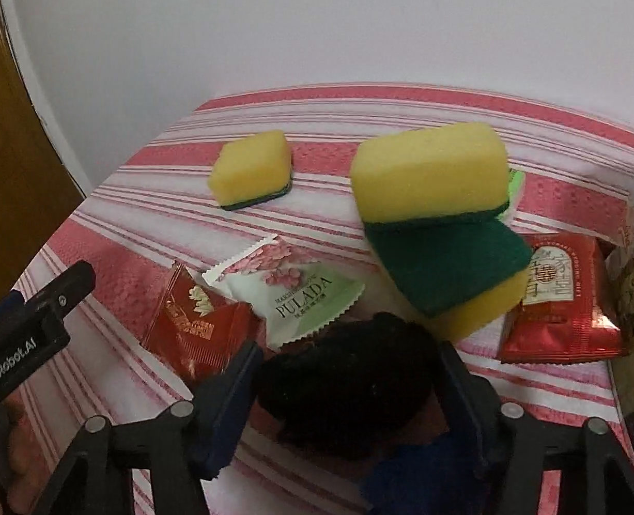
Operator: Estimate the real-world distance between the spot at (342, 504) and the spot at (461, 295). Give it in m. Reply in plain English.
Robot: Between the spot at (342, 504) and the spot at (461, 295), the distance is 0.089 metres.
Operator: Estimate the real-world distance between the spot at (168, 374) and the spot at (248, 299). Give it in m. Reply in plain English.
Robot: Between the spot at (168, 374) and the spot at (248, 299), the distance is 0.060 metres.
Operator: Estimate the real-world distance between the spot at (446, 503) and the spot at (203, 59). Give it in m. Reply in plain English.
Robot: Between the spot at (446, 503) and the spot at (203, 59), the distance is 0.605 metres.
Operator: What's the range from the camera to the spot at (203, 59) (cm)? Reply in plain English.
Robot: In this image, the depth of the spot at (203, 59) is roughly 44.8 centimetres.
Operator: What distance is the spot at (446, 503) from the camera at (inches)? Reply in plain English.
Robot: In this image, the depth of the spot at (446, 503) is roughly 2.7 inches.
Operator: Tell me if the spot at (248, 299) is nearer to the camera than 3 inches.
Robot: no
